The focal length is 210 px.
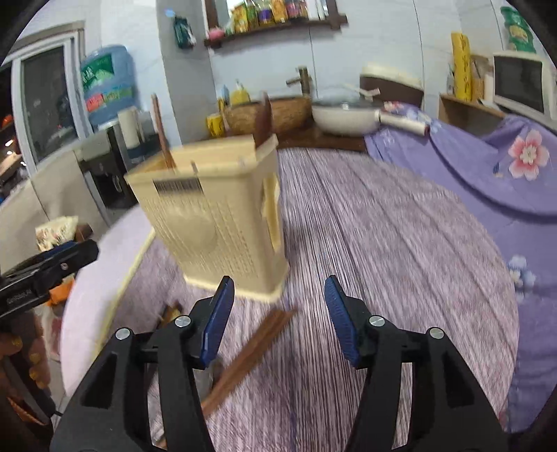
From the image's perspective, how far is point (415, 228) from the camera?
27.6 cm

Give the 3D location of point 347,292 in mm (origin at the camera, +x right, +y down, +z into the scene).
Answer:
(75, 74, 215)

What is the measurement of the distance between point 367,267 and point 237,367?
182 millimetres

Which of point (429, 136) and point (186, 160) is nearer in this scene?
point (186, 160)

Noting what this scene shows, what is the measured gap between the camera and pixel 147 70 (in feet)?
2.198

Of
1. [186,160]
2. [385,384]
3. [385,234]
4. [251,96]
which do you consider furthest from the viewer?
[251,96]

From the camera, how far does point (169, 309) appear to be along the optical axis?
21.8cm

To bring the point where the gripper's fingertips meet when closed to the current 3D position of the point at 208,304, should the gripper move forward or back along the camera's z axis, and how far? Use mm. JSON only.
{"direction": "back", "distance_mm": 41}

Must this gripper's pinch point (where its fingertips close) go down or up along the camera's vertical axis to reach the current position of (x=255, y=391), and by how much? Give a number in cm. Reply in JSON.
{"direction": "down", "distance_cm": 10.9}

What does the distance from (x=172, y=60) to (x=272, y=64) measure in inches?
20.54

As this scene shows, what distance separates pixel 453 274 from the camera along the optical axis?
0.648ft

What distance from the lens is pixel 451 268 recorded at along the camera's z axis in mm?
205

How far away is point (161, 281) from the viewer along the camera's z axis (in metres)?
0.265

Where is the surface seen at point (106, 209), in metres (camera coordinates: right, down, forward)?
(-0.964, -0.081, 0.912)

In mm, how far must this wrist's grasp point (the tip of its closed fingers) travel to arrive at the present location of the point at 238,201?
62

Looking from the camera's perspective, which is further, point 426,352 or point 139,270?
point 139,270

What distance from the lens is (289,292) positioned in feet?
0.756

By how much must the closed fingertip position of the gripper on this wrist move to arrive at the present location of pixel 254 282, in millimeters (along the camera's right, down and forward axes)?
(-25, 23, 82)

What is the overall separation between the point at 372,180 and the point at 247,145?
31.6 cm

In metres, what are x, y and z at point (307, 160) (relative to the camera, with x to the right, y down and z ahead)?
(0.075, -0.164, 0.535)

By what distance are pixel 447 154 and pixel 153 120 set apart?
1.225m

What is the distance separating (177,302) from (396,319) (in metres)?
0.250

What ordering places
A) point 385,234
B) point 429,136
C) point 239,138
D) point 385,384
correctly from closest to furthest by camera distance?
point 385,384, point 385,234, point 429,136, point 239,138

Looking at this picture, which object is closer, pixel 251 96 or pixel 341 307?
pixel 341 307

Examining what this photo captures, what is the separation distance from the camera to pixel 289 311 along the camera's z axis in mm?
209

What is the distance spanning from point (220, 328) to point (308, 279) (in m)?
0.169

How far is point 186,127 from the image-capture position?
2.964 ft
